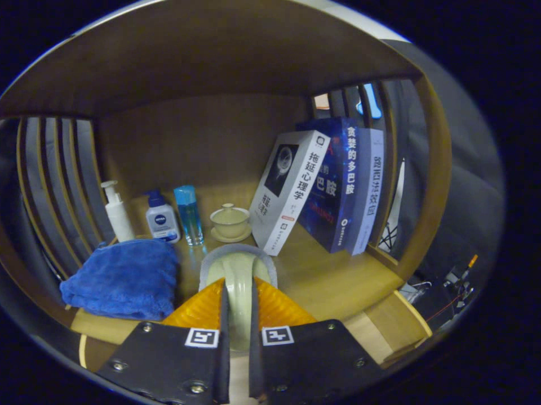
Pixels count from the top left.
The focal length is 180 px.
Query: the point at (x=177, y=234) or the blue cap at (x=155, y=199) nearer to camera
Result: blue cap at (x=155, y=199)
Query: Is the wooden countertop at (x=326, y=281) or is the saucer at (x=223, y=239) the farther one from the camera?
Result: saucer
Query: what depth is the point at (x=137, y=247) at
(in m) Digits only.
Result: 0.239
